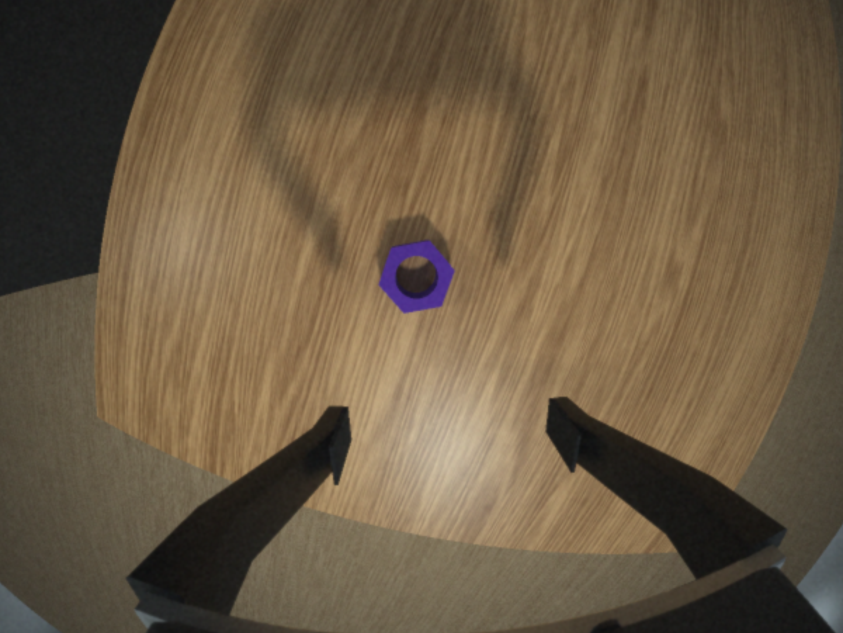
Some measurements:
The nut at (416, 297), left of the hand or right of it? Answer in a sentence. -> To bring the tool in line with the nut at (416, 297), nudge it left.
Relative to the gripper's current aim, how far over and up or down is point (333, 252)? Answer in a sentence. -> To center point (333, 252) on the tool axis, the gripper moves 55 millimeters left and 58 millimeters up.
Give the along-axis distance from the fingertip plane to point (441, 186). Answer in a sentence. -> In the pointing direction, the distance still to close between the jaws and point (441, 186) is 71 millimeters.
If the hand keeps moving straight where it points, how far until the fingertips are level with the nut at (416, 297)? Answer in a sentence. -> Looking down the gripper's axis, the fingertips are behind the nut at (416, 297) by 59 millimeters.
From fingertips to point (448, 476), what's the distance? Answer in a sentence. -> The gap from the gripper tips to point (448, 476) is around 110 millimeters.
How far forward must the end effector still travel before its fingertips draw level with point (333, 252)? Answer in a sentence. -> Projected onto the approach axis, the distance from the fingertips to point (333, 252) comes to 71 millimeters.
